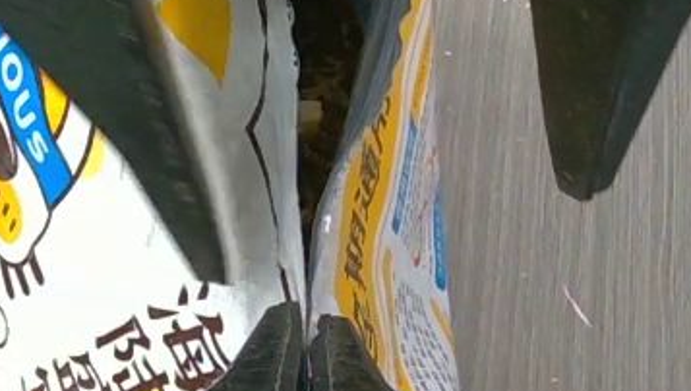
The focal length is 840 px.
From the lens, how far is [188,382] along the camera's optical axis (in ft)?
0.584

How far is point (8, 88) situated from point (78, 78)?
0.352 ft

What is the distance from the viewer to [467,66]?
19.21 inches

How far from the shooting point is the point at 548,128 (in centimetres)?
16.0

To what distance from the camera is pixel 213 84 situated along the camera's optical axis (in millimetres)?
151

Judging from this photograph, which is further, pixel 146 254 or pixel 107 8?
pixel 146 254

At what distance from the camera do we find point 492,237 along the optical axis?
0.447 metres

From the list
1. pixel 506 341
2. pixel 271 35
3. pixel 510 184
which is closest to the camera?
pixel 271 35

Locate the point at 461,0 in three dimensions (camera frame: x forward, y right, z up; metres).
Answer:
(0.506, 0.068, 0.115)

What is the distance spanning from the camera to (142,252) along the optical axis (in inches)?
7.23

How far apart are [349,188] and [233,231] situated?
25 millimetres

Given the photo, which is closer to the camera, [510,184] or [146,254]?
[146,254]

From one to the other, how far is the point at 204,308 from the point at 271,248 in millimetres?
25

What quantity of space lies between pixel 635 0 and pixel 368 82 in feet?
0.173

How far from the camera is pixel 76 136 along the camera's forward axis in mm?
188

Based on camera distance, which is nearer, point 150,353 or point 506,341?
point 150,353

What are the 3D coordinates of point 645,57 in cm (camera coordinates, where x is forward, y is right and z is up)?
(12.8, 4.5, 2.1)

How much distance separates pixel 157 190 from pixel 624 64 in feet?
0.238

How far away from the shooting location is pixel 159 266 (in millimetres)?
181

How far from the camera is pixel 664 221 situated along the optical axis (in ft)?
1.542

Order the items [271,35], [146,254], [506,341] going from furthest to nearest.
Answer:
[506,341] → [146,254] → [271,35]

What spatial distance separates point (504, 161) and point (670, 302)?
117 mm

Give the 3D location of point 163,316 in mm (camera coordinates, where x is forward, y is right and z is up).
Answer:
(181, -40, -27)
